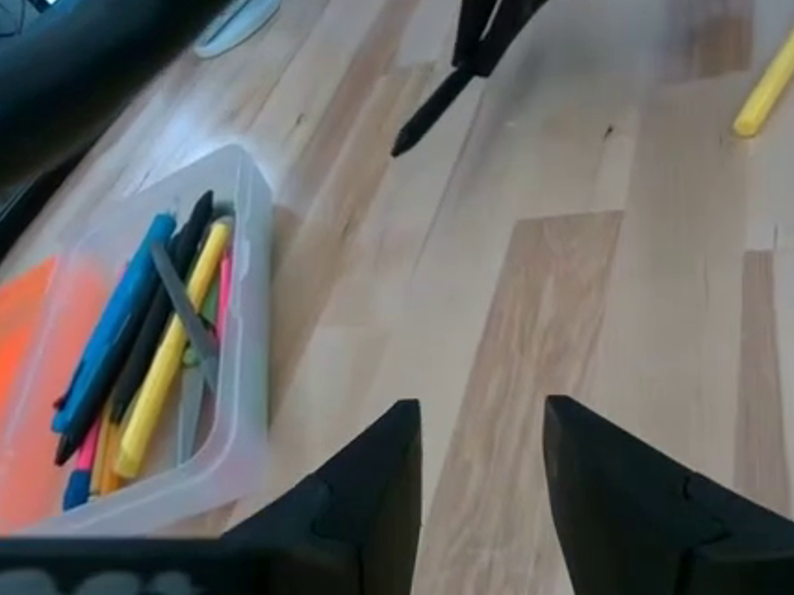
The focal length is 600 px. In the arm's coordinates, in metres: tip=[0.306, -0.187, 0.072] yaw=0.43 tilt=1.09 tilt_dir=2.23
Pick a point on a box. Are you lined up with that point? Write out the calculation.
Box: at (151, 356)
Where the gripper would land if it went straight down: (587, 567)
Gap right in the picture ≈ -0.196 m
Gap up in the picture ≈ 0.123 m
Picture right, in the arm's axes = (cos(yaw), sin(yaw)) = (cos(0.43), sin(0.43)) = (0.909, 0.417)
Picture up, in the arm's axes = (-sin(yaw), cos(yaw)) = (-0.417, 0.909)
Move = gap right × picture right + gap up × picture up = -0.196 × (0.909, 0.417) + 0.123 × (-0.417, 0.909) = (-0.229, 0.030) m
Target = tip + move = (0.306, -0.187) + (-0.229, 0.030) = (0.077, -0.157) m
Length of the move = √((-0.229)² + 0.030²) = 0.231 m
Lined up (within 0.02 m)? 0.231 ≥ 0.02, so no
